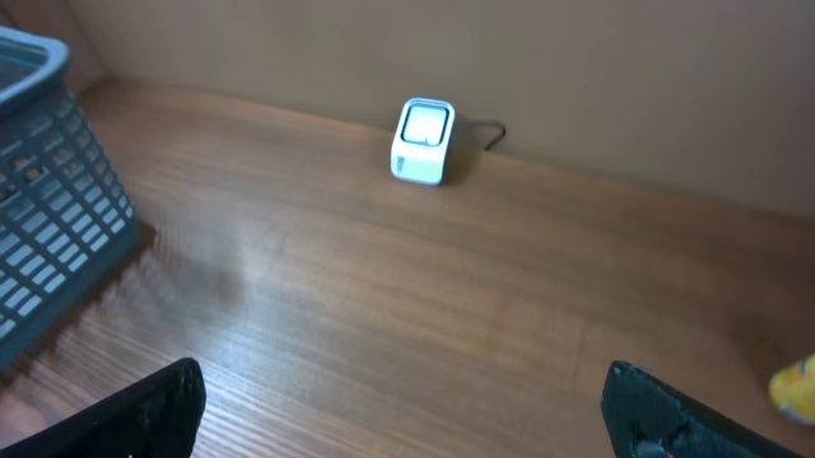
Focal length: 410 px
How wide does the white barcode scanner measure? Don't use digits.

Eighty-nine millimetres

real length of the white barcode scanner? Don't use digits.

One hundred forty-one millimetres

